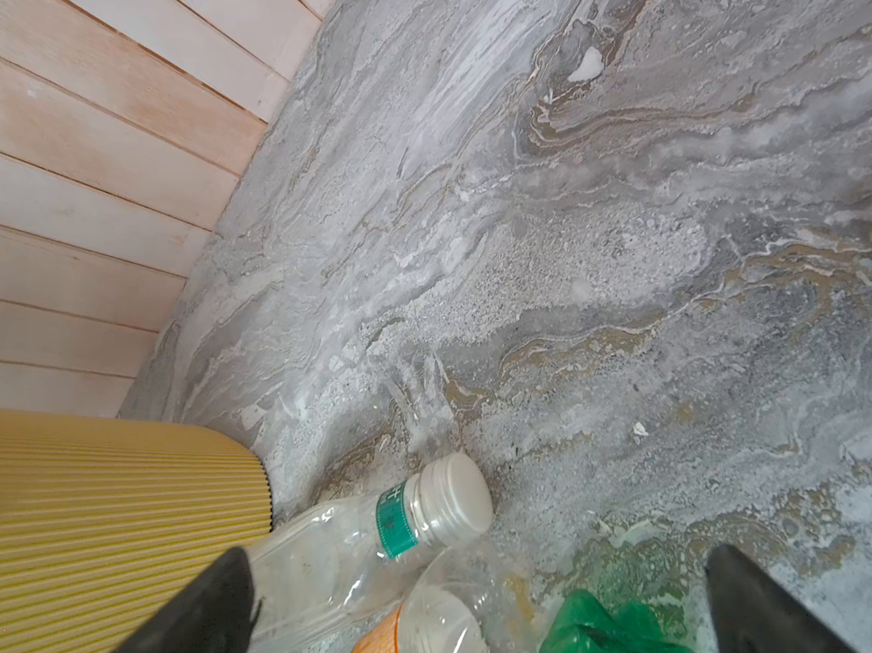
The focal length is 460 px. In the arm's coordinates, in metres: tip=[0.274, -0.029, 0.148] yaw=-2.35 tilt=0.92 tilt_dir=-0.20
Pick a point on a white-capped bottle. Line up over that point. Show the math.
White-capped bottle: pixel (338, 564)
Where the gripper would land: (670, 508)
Gap right in the image ~ -0.154 m
Gap up in the image ~ -0.032 m
Image right, in the arm's axes = (cos(yaw), sin(yaw)) = (cos(-2.35), sin(-2.35)) = (-0.703, -0.711)
Image up, in the arm's axes = (-sin(yaw), cos(yaw)) = (0.711, -0.703)
Move = gap right * image right + gap up * image up = -0.154 * (-0.703, -0.711) + (-0.032) * (0.711, -0.703) = (0.086, 0.132) m
New position = tip + move = (0.274, -0.029) + (0.086, 0.132) = (0.360, 0.103) m
Distance to move = sqrt(0.086**2 + 0.132**2) = 0.158 m
Lined up already (within 0.02 m)? 0.158 >= 0.02, so no
